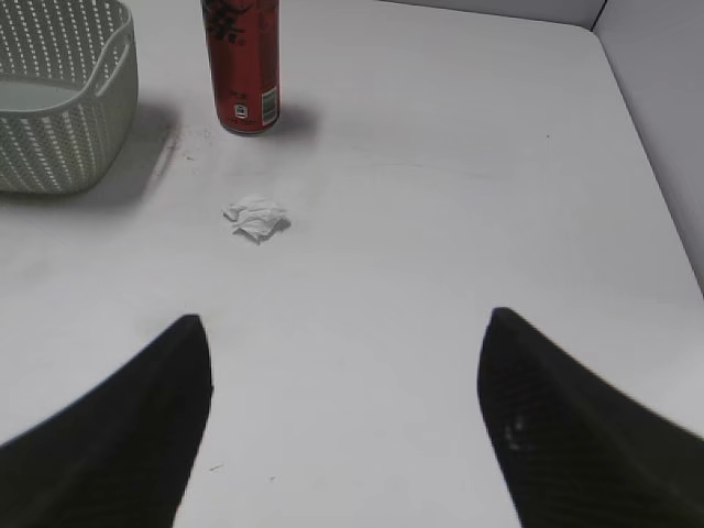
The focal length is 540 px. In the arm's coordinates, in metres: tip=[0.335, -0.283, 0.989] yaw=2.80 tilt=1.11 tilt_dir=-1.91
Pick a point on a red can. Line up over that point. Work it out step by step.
Red can: pixel (240, 26)
Going straight down, the gripper lands: below the picture
Offset right in the picture ≈ -0.072 m
Offset up in the picture ≈ 0.311 m
Picture right, in the arm's axes = (cos(yaw), sin(yaw)) = (cos(2.80), sin(2.80)) = (-0.942, 0.335)
Picture up, in the arm's axes = (-sin(yaw), cos(yaw)) = (-0.335, -0.942)
Move = offset right × picture right + offset up × picture up = -0.072 × (-0.942, 0.335) + 0.311 × (-0.335, -0.942) = (-0.036, -0.317) m
Target = tip + move = (0.335, -0.283) + (-0.036, -0.317) = (0.299, -0.600) m
Length of the move = √((-0.036)² + (-0.317)²) = 0.319 m
Lined up already (within 0.02 m)? 0.319 ≥ 0.02, so no
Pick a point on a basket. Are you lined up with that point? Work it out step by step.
Basket: pixel (67, 50)
Going straight down, the gripper lands: below the picture
Offset right in the picture ≈ -0.225 m
Offset up in the picture ≈ 0.355 m
Picture right, in the arm's axes = (cos(yaw), sin(yaw)) = (cos(2.80), sin(2.80)) = (-0.942, 0.335)
Picture up, in the arm's axes = (-sin(yaw), cos(yaw)) = (-0.335, -0.942)
Move = offset right × picture right + offset up × picture up = -0.225 × (-0.942, 0.335) + 0.355 × (-0.335, -0.942) = (0.093, -0.410) m
Target = tip + move = (0.335, -0.283) + (0.093, -0.410) = (0.428, -0.693) m
Length of the move = √(0.093² + (-0.410)²) = 0.420 m
Lined up (within 0.02 m)? 0.420 ≥ 0.02, so no
